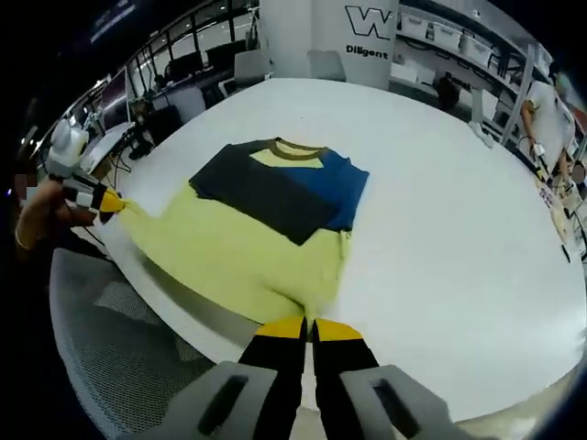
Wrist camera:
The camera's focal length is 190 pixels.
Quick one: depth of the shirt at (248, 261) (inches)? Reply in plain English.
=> From the viewpoint of this photo, the shirt at (248, 261) is 10.2 inches away.
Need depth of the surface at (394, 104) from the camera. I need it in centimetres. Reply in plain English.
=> The estimated depth of the surface at (394, 104) from the camera is 63.4 centimetres.
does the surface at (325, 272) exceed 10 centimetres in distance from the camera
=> Yes
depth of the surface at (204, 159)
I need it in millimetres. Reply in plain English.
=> Measured from the camera, the surface at (204, 159) is 414 millimetres away.
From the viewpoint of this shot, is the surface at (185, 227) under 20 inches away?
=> Yes
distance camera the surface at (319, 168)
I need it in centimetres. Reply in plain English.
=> Measured from the camera, the surface at (319, 168) is 36.3 centimetres away.
